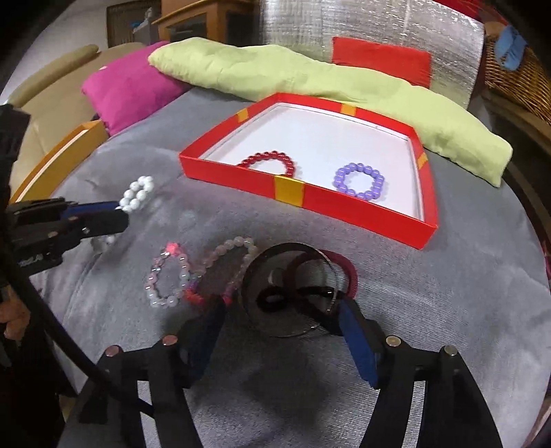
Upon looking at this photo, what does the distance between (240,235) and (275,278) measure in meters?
0.05

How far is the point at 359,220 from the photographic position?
0.17 metres

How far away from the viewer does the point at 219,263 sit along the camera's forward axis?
0.498ft

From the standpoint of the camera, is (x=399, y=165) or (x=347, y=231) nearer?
(x=347, y=231)

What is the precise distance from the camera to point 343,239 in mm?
166

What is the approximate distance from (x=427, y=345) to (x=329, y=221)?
0.426 feet

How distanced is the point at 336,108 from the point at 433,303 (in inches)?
13.71

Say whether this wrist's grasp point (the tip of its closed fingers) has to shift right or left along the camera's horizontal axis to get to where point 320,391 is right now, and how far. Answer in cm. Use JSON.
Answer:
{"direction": "right", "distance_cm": 2.3}

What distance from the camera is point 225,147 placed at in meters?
0.25

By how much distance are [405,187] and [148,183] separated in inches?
10.33

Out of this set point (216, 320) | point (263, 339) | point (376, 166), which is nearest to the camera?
point (216, 320)

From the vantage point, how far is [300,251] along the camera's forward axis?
155mm

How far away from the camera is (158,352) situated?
0.06 m

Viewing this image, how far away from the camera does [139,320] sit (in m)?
0.12

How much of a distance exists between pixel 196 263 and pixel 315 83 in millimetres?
371

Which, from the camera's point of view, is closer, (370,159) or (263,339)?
(263,339)

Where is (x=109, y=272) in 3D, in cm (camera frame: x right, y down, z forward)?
(-15.4, 2.7, 14.5)

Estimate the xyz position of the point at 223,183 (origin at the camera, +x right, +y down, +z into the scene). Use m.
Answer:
(-0.057, -0.060, 0.205)

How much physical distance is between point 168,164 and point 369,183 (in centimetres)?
24.9

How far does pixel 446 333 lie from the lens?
11.4cm

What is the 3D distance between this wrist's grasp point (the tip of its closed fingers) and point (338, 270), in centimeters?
4.8

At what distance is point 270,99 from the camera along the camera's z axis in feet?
1.07

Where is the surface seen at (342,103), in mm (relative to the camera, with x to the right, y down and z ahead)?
(113, -250, 309)

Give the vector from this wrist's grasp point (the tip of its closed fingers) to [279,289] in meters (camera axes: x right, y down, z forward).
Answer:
(-0.001, -0.006, 0.005)

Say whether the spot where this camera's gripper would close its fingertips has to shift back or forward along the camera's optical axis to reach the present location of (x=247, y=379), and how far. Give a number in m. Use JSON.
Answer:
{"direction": "back", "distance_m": 0.024}

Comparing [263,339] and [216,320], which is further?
[263,339]

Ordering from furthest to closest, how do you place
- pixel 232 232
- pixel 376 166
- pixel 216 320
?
1. pixel 376 166
2. pixel 232 232
3. pixel 216 320
